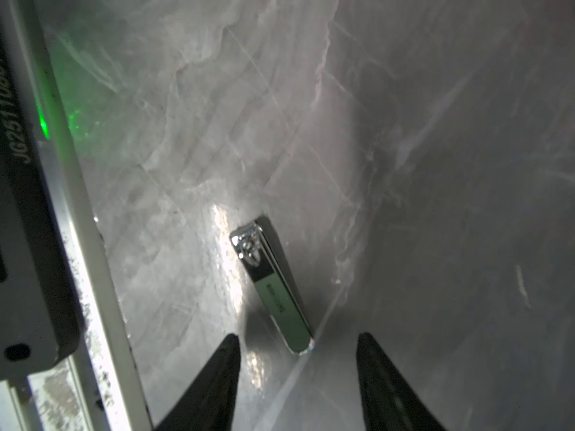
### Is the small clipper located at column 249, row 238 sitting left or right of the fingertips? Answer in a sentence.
For alignment with the small clipper located at column 249, row 238, the direction of travel is left.

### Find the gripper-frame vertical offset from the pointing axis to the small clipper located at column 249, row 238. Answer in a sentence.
The up/down offset of the small clipper located at column 249, row 238 from the tool axis, in the end effector's frame, is 3.2 cm up.

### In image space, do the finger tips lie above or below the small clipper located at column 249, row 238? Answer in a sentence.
The finger tips appear below the small clipper located at column 249, row 238 in the picture.

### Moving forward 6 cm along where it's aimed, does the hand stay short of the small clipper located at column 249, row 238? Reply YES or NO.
NO

